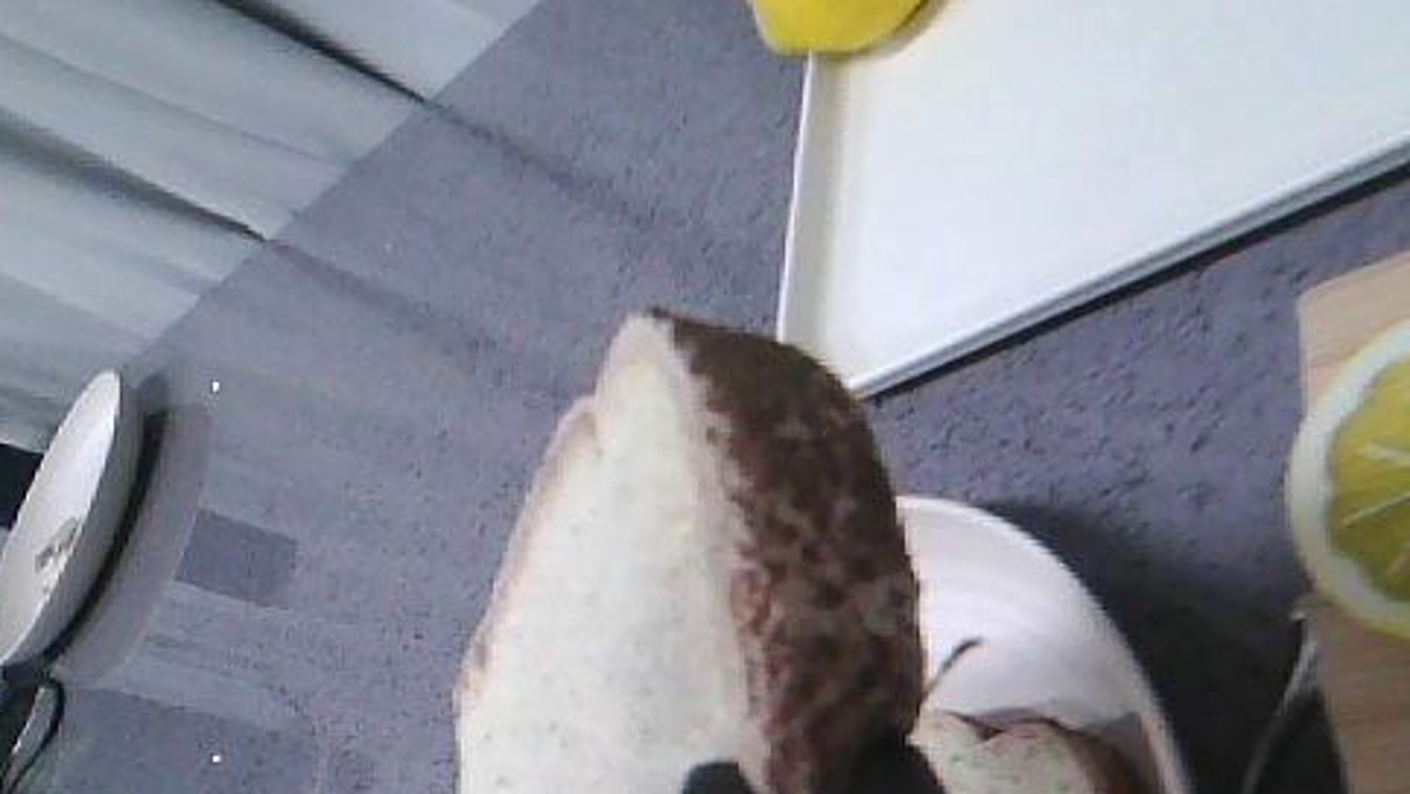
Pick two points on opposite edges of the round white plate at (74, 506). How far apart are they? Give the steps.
True size ≈ 19.3 cm
Opposite edges: (6, 665), (126, 386)
Size in pixels = sqrt((126 - 6)^2 + (665 - 386)^2) = 304 px
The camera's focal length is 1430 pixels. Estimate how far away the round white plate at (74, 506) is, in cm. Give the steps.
Depth = focal length * true size / size in pixels = 1430 * 19.3 / 304 = 90.8 cm
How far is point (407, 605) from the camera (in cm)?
56.8
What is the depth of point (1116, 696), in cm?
26.5
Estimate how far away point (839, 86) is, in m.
0.454
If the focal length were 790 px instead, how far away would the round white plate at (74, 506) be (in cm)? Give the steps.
Depth = focal length * true size / size in pixels = 790 * 19.3 / 304 = 50.2 cm
